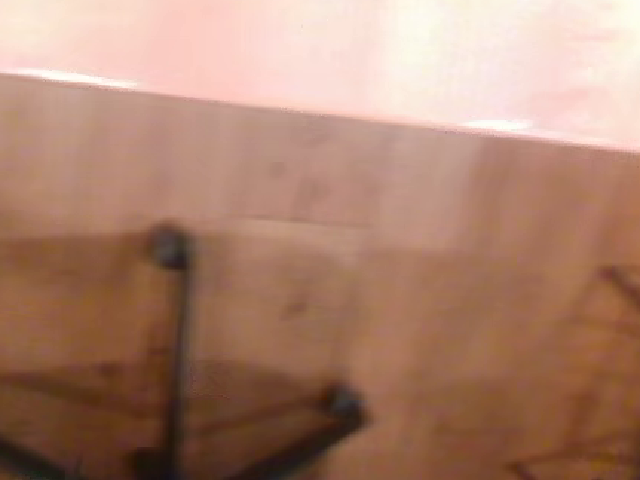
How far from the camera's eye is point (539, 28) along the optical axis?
38.2 centimetres

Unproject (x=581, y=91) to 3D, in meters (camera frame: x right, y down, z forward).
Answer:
(0.115, -0.065, 0.402)

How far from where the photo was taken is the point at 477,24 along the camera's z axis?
37.4cm

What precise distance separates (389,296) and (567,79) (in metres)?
0.517

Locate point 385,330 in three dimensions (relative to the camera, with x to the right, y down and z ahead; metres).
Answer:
(0.067, 0.093, 0.919)

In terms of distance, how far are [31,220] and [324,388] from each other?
34.2 cm

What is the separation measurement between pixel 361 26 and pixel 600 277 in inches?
24.96

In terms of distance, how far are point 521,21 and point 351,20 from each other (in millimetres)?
74

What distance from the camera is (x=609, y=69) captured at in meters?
0.401

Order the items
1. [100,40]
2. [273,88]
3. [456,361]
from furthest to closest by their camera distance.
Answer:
[456,361] → [273,88] → [100,40]

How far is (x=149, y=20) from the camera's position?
335 millimetres

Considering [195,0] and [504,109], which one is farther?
[504,109]

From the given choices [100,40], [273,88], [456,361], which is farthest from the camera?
[456,361]

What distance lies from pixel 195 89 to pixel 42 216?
493 mm

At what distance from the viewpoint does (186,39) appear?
1.121 feet

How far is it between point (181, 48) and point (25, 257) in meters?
0.535

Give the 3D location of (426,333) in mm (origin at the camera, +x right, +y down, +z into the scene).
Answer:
(110, 97, 928)

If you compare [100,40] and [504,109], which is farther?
[504,109]

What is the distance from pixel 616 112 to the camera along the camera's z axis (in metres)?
0.412

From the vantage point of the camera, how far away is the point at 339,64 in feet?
1.199

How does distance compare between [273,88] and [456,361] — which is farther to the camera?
[456,361]

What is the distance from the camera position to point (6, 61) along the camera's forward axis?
32.2cm

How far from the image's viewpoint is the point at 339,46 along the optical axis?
1.187ft
